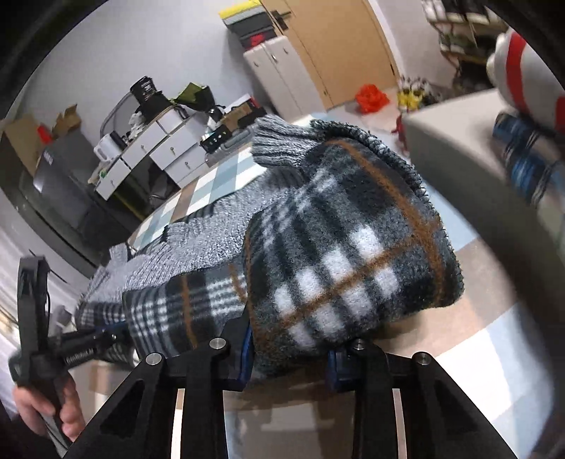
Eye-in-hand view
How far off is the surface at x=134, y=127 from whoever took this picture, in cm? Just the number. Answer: 111.6
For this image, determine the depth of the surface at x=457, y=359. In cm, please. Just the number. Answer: 9.5
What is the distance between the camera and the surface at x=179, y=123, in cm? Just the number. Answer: 117.1
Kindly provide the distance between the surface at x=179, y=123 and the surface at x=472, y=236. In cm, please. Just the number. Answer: 157.4
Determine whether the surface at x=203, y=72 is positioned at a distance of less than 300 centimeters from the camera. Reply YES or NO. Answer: YES
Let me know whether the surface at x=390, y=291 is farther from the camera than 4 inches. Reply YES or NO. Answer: NO
